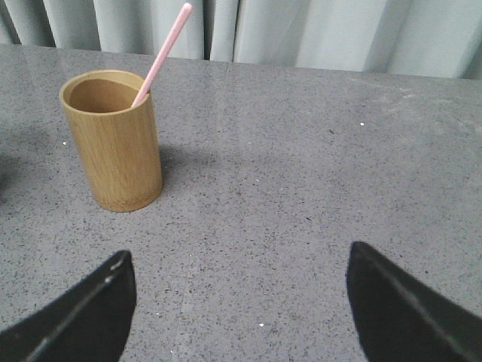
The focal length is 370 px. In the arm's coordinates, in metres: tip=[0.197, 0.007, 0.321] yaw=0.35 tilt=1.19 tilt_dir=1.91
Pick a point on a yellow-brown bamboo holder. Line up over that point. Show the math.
Yellow-brown bamboo holder: at (114, 135)
Spot straight below the gripper: below the image
Error right in the image ≈ -0.114 m
Error up in the image ≈ 0.203 m
Image right, in the arm's axes = (cos(yaw), sin(yaw)) = (cos(0.35), sin(0.35)) = (0.939, 0.343)
Image up, in the arm's axes = (-sin(yaw), cos(yaw)) = (-0.343, 0.939)
Move = error right × image right + error up × image up = -0.114 × (0.939, 0.343) + 0.203 × (-0.343, 0.939) = (-0.177, 0.152) m
New position = tip + move = (0.197, 0.007) + (-0.177, 0.152) = (0.020, 0.159) m
Distance to move = √((-0.177)² + 0.152²) = 0.233 m
Already lined up (within 0.02 m)? 0.233 ≥ 0.02, so no
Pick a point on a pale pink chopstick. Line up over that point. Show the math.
Pale pink chopstick: at (147, 82)
Spot straight below the gripper: below the image
Error right in the image ≈ -0.086 m
Error up in the image ≈ 0.240 m
Image right, in the arm's axes = (cos(yaw), sin(yaw)) = (cos(0.35), sin(0.35)) = (0.939, 0.343)
Image up, in the arm's axes = (-sin(yaw), cos(yaw)) = (-0.343, 0.939)
Move = error right × image right + error up × image up = -0.086 × (0.939, 0.343) + 0.240 × (-0.343, 0.939) = (-0.163, 0.196) m
New position = tip + move = (0.197, 0.007) + (-0.163, 0.196) = (0.034, 0.203) m
Distance to move = √((-0.163)² + 0.196²) = 0.255 m
Already lined up (within 0.02 m)? 0.255 ≥ 0.02, so no
